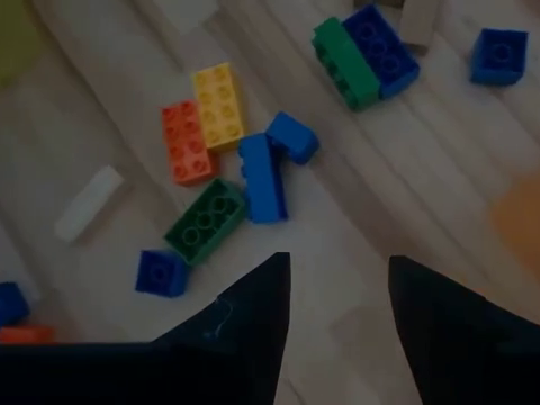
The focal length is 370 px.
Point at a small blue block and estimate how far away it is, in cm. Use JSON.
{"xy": [502, 45], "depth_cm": 25.5}
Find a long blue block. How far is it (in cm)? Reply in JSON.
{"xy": [259, 169], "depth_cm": 26.3}
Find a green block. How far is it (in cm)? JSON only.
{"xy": [214, 214], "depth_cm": 27.7}
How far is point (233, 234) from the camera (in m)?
0.29
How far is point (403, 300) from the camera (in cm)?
9.4
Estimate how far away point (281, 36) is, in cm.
30.4
